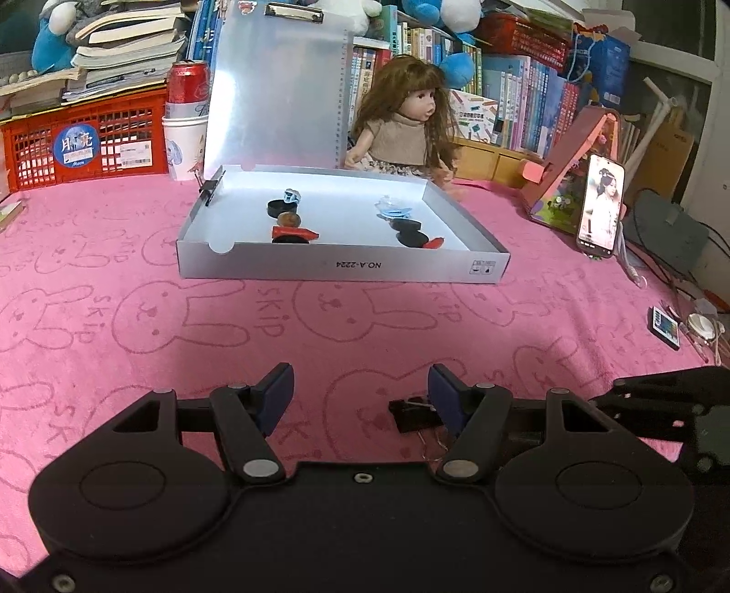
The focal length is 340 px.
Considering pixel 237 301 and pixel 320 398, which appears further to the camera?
pixel 237 301

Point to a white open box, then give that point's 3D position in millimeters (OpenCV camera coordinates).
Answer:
(342,269), at (-16, -14, 276)

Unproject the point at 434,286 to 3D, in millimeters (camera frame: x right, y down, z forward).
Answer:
(64, 0, 302)

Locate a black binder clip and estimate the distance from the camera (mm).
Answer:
(413,414), 172 mm

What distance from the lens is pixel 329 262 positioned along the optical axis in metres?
0.270

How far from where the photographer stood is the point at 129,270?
24.6 centimetres

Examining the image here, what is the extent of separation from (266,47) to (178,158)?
22.4 cm

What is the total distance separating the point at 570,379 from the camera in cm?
22.8

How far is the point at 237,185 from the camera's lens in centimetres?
42.3

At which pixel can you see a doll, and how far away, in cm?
(408, 122), 49.7 cm

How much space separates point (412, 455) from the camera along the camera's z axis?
0.163 m

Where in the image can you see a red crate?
[82,146]

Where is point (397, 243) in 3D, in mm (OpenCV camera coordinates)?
(36, -45, 355)

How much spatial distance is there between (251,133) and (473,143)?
1.390 feet

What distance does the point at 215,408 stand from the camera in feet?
0.269

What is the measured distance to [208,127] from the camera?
16.51 inches

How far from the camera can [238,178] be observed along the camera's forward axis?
0.422 m

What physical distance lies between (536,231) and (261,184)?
42.7 cm

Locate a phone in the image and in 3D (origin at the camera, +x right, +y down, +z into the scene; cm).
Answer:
(599, 205), at (38.4, -13.2, 44.4)

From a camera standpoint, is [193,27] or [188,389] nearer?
[188,389]

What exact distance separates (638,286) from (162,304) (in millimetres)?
622

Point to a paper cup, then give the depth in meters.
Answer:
[188, 124], 0.397 meters

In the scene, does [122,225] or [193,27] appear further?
[193,27]
